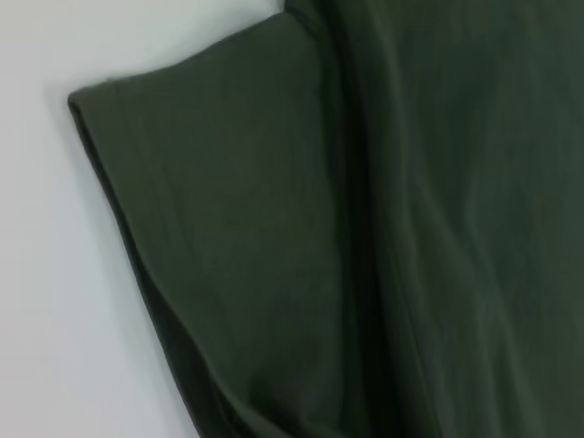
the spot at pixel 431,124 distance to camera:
24.8 centimetres
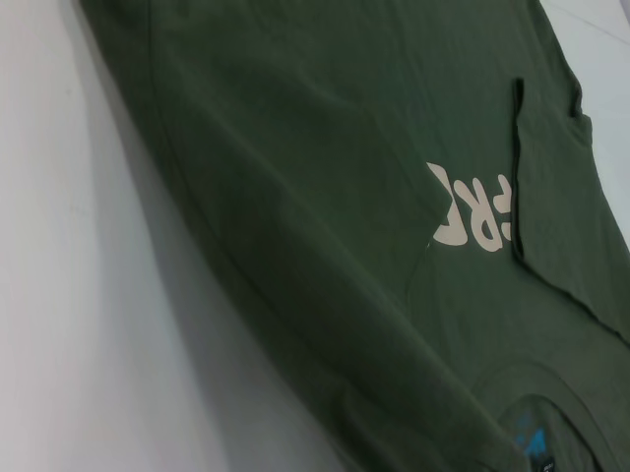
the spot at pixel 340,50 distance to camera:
34.0 centimetres
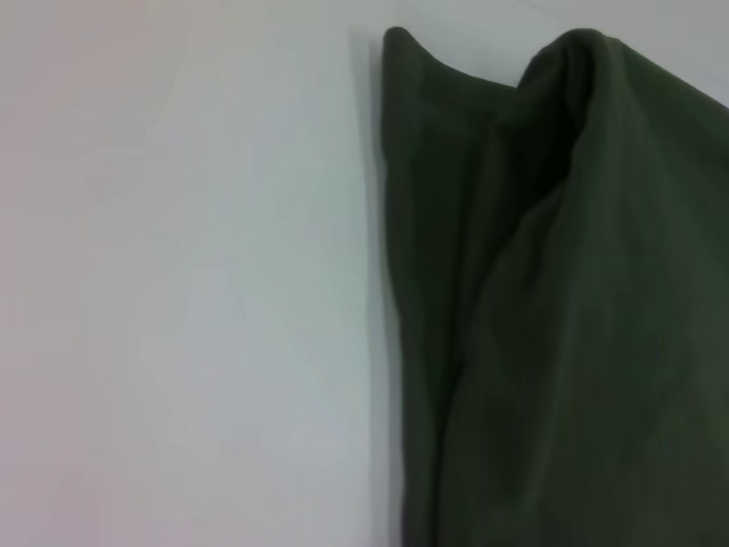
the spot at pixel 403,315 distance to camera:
23.3 centimetres
